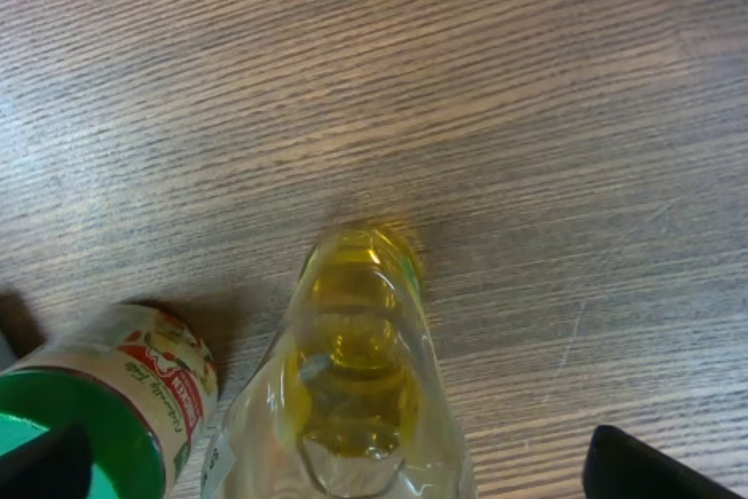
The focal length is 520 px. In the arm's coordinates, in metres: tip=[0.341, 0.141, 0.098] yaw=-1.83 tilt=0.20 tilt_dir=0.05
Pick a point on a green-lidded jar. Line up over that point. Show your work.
Green-lidded jar: pixel (121, 379)
Going straight down, the gripper lands at: (357, 281)
Gap right in the image: about -0.070 m
Gap up in the image: about -0.017 m
Image right, in the arm's axes = (cos(yaw), sin(yaw)) = (cos(-1.83), sin(-1.83)) = (-0.256, -0.967)
Image up, in the arm's axes = (-sin(yaw), cos(yaw)) = (0.967, -0.256)
Move = gap right * image right + gap up * image up = -0.070 * (-0.256, -0.967) + (-0.017) * (0.967, -0.256) = (0.001, 0.072) m
Target = tip + move = (0.341, 0.141) + (0.001, 0.072) = (0.342, 0.213) m
Length of the move = sqrt(0.001^2 + 0.072^2) = 0.072 m
Lined up already (within 0.02 m)? 0.072 >= 0.02, so no
